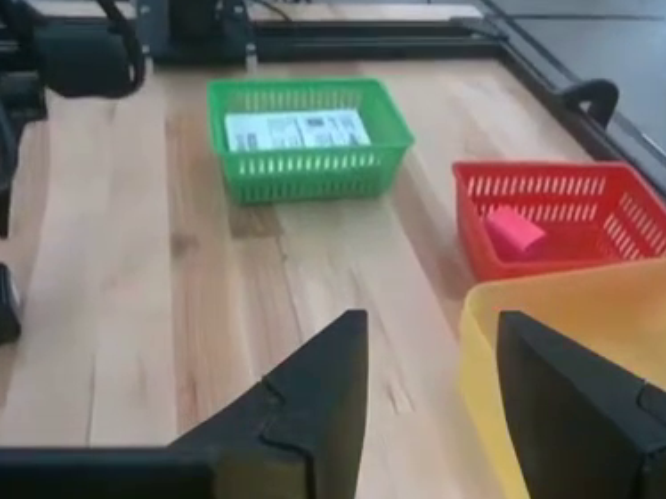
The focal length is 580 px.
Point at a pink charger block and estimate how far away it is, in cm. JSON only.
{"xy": [513, 234], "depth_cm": 41.4}
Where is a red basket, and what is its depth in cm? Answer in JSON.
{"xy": [609, 225], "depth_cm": 47.0}
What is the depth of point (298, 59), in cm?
65.6
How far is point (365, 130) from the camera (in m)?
0.52
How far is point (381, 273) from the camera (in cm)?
41.9
